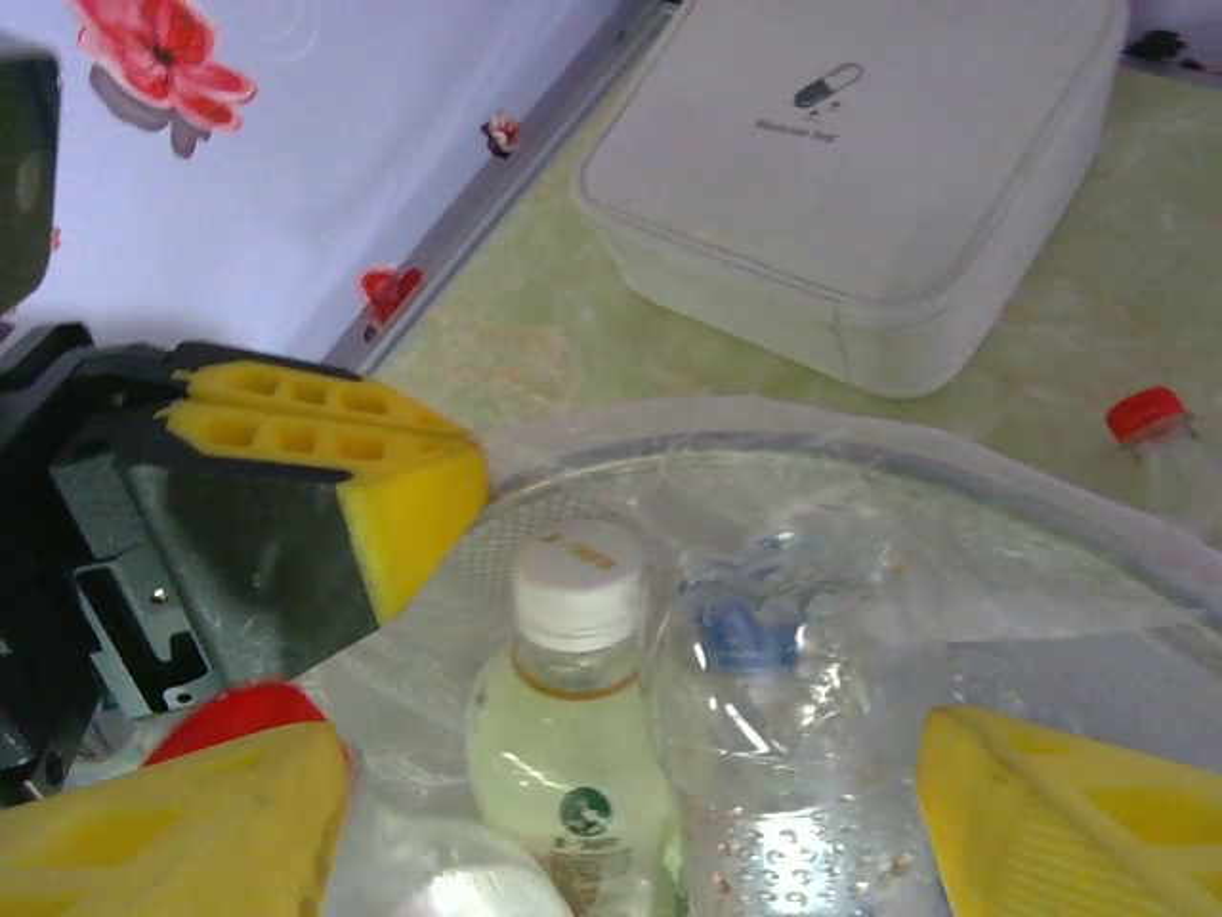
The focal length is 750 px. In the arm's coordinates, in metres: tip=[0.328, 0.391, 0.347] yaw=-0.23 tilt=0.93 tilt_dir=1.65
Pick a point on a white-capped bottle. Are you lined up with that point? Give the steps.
White-capped bottle: at (575, 747)
Where the gripper would land, going straight down: (887, 784)
Gap right in the image ≈ -0.043 m
Gap up in the image ≈ 0.005 m
Image right, in the arm's axes = (cos(yaw), sin(yaw)) = (cos(-0.23), sin(-0.23)) = (0.974, -0.228)
Image up, in the arm's axes = (-sin(yaw), cos(yaw)) = (0.228, 0.974)
Move = gap right * image right + gap up * image up = -0.043 * (0.974, -0.228) + 0.005 * (0.228, 0.974) = (-0.041, 0.015) m
Target = tip + move = (0.328, 0.391) + (-0.041, 0.015) = (0.287, 0.406) m
Distance to move = sqrt((-0.041)^2 + 0.015^2) = 0.044 m
Lined up (within 0.02 m)? 0.044 >= 0.02, so no
